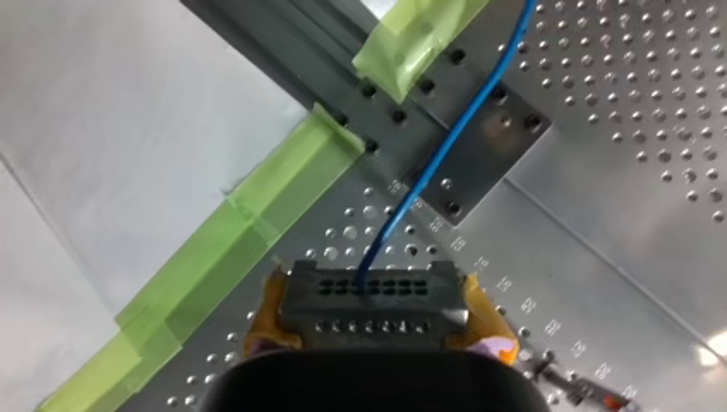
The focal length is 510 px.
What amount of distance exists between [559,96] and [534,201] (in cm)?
7.6

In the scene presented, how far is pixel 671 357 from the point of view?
1.068 feet

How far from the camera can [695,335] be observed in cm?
32.6

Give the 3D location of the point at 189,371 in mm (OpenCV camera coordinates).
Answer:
(-123, 105, 362)

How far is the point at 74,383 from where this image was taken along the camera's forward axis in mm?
371

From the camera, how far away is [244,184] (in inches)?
14.89

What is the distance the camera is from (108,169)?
0.397 metres

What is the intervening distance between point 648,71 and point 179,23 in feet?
1.149

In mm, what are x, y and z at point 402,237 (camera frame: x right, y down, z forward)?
(25, 12, 357)

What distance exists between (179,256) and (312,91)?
0.513ft

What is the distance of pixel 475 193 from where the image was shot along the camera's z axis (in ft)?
1.157

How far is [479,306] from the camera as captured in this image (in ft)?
0.410

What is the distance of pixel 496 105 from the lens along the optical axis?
36.0 centimetres

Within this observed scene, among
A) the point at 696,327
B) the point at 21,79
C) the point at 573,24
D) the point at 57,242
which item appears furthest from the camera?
the point at 21,79

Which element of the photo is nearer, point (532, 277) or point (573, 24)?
point (532, 277)

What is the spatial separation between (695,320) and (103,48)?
47.4 cm

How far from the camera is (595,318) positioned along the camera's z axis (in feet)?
1.098

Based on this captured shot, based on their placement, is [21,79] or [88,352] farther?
[21,79]

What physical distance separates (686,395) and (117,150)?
1.411ft

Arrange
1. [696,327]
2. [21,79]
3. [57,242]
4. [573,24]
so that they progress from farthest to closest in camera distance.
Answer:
[21,79] > [57,242] > [573,24] > [696,327]

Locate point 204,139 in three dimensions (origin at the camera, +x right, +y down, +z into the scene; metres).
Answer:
(-0.121, -0.061, 0.390)

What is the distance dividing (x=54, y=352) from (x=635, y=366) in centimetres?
40.1
